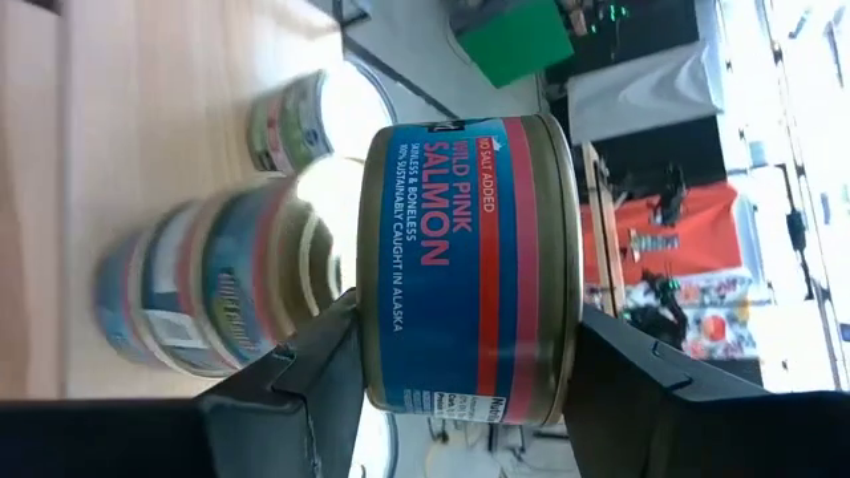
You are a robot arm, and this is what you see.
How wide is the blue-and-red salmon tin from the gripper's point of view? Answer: Around 1.8 inches across.
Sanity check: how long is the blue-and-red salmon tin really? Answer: I'd put the blue-and-red salmon tin at 2.7 inches.
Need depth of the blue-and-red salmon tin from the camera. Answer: 3.4 inches or so.
